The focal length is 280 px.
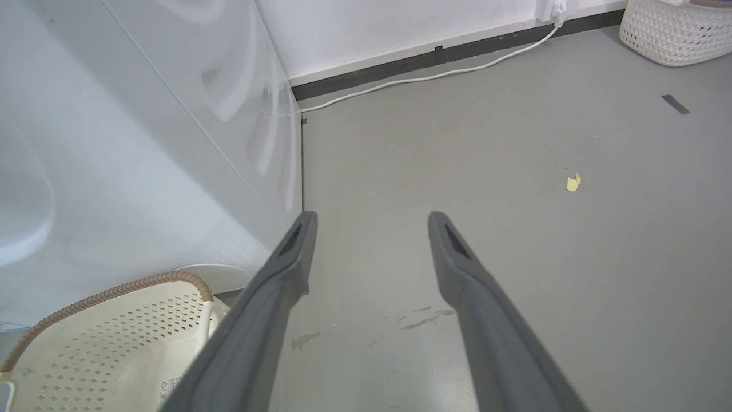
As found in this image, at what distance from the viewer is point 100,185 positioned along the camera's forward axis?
0.23 metres

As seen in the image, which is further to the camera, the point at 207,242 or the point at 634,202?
the point at 634,202

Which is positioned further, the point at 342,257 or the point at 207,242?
the point at 342,257

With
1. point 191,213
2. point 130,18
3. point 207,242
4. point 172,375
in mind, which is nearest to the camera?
point 130,18

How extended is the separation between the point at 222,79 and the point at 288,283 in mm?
344

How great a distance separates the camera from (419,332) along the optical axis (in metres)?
0.40

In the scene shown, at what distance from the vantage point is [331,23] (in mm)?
633

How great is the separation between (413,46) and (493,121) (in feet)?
0.91

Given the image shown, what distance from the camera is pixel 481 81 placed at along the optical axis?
2.268ft

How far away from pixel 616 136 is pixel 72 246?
2.878 ft

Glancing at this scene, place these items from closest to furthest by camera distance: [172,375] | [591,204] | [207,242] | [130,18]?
[130,18] < [207,242] < [172,375] < [591,204]

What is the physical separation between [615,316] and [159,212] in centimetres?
57.4

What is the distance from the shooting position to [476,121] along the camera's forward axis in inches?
24.48

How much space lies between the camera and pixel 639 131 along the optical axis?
0.53 meters

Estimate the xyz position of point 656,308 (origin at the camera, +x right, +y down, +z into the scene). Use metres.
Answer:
(0.401, 0.149, 0.361)

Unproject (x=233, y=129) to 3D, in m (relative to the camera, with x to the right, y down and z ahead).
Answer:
(-0.159, -0.087, 0.337)

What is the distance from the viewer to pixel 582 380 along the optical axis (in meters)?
0.33

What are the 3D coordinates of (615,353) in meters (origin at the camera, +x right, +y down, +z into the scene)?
(0.324, 0.198, 0.342)

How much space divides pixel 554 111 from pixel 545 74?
0.14 m

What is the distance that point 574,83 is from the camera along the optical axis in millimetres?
633

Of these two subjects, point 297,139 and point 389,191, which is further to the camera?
point 297,139

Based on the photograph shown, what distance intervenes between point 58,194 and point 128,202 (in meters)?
0.06

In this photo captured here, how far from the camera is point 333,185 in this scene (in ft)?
1.95
